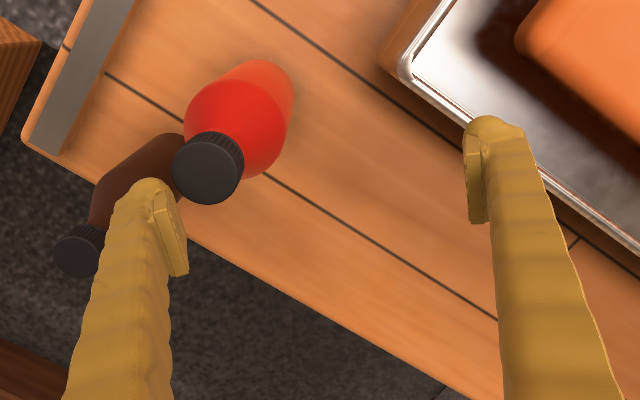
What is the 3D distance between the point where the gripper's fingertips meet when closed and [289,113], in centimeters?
15.6

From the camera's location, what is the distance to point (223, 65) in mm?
463

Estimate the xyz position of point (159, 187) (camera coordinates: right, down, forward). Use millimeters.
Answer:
(-75, -6, 217)

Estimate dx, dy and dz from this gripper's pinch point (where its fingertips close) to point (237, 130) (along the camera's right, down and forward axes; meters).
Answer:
(-0.048, -0.033, 0.036)

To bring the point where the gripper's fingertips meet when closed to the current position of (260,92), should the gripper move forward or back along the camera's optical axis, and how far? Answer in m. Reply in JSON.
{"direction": "forward", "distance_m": 0.071}

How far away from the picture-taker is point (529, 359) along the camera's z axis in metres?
0.085

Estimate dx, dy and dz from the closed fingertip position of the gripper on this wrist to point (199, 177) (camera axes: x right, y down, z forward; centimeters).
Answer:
(-6.0, -0.4, -0.2)

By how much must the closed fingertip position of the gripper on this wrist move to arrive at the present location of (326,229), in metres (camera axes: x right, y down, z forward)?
(0.008, 0.041, 0.296)

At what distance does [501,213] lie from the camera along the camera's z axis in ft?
0.459

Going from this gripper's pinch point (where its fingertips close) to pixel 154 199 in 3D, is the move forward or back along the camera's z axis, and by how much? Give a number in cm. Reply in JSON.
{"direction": "back", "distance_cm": 2.6}

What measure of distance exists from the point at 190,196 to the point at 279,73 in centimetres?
22.0

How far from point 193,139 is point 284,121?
0.097 meters

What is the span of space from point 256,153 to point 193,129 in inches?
1.59

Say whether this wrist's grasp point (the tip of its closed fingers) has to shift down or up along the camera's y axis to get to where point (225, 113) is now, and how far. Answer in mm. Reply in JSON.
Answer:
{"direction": "up", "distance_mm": 44}

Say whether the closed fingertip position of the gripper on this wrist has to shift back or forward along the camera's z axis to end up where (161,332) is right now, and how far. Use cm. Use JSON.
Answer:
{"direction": "back", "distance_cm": 9.7}

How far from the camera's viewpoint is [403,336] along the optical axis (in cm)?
58.5

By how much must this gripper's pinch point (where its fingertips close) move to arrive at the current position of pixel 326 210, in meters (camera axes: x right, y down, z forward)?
(0.008, 0.019, 0.288)

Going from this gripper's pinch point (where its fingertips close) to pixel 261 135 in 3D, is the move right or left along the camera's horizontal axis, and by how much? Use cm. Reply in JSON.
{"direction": "left", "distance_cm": 3.6}

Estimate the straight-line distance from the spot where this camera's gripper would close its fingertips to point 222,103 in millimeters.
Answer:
93

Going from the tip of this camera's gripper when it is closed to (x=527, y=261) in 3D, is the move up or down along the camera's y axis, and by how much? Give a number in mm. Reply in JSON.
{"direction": "down", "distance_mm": 23}
